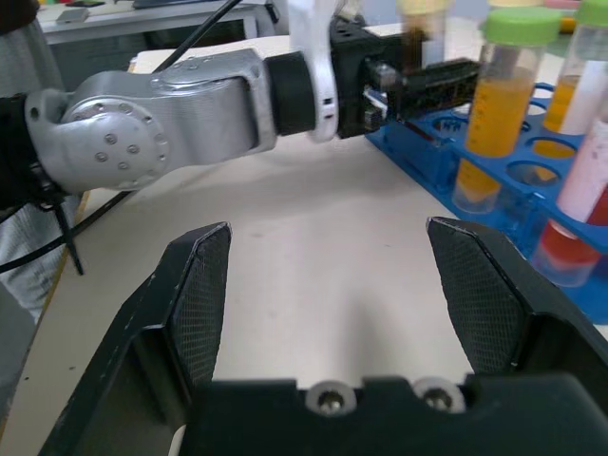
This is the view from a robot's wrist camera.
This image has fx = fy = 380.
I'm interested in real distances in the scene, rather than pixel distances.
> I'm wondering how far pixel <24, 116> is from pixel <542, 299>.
Looks like 231 millimeters.
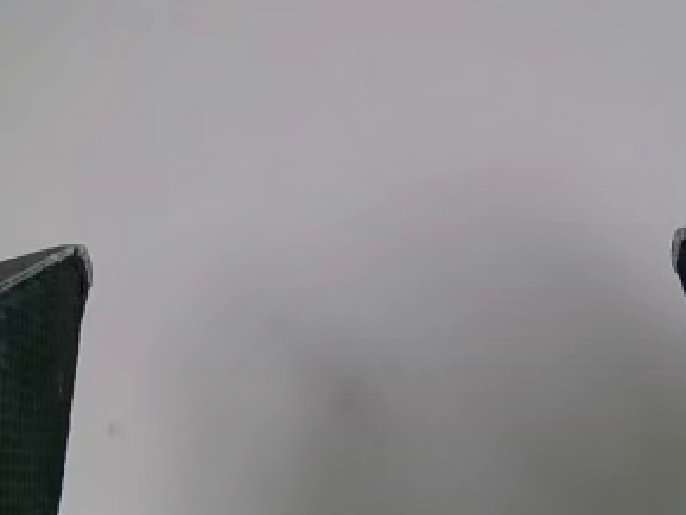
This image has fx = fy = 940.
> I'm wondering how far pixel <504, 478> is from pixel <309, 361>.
Looks like 41 millimeters.
